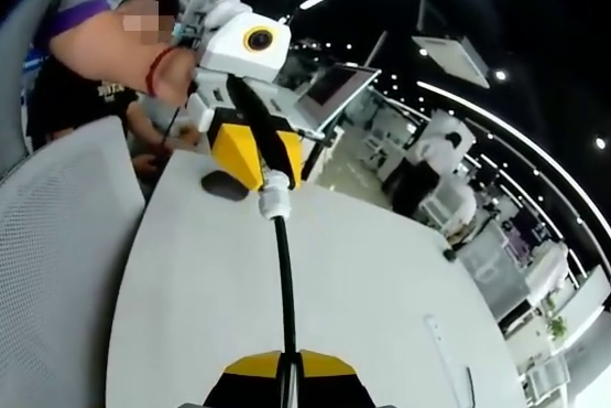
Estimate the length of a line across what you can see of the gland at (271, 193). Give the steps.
Actual size ~ 1.8 cm
Edge pixels: (259, 193), (288, 193)
Size in the image = 288 - 259 = 29 px
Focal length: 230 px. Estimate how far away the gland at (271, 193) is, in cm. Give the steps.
Depth = focal length * actual size / size in the image = 230 * 1.8 / 29 = 14.3 cm
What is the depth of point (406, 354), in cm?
34.3
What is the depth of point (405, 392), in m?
0.282
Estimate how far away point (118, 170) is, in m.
0.268
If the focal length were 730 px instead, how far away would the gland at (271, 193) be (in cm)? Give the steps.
Depth = focal length * actual size / size in the image = 730 * 1.8 / 29 = 45.3 cm
